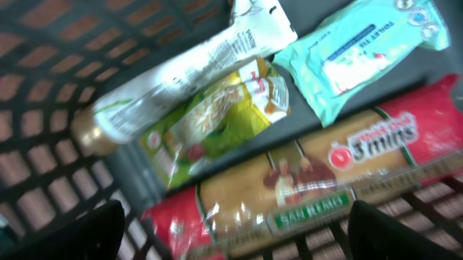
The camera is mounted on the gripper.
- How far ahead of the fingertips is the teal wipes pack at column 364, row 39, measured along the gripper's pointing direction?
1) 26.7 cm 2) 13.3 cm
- 2
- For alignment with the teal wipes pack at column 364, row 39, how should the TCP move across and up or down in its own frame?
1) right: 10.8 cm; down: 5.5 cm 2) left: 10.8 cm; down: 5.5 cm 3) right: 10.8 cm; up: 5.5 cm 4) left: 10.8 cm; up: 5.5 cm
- 3
